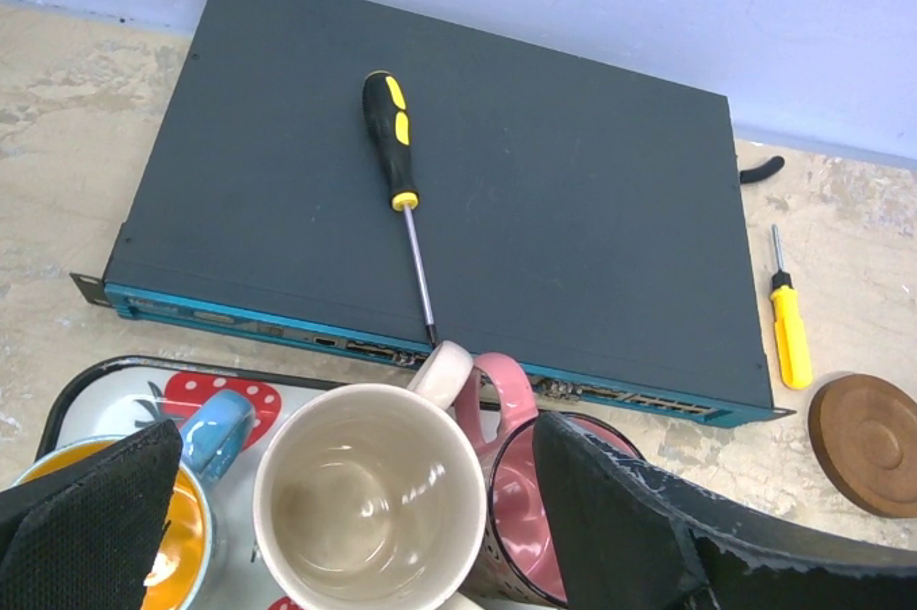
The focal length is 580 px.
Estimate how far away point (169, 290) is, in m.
0.34
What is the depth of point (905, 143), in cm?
59.3
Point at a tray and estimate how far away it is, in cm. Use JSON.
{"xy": [133, 390], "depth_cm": 35.2}
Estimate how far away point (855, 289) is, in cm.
50.7
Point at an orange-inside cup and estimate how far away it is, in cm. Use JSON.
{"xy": [177, 566], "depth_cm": 22.8}
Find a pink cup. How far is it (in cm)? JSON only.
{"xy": [515, 572], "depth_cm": 23.8}
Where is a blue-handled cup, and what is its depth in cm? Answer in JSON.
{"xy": [216, 429], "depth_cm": 26.3}
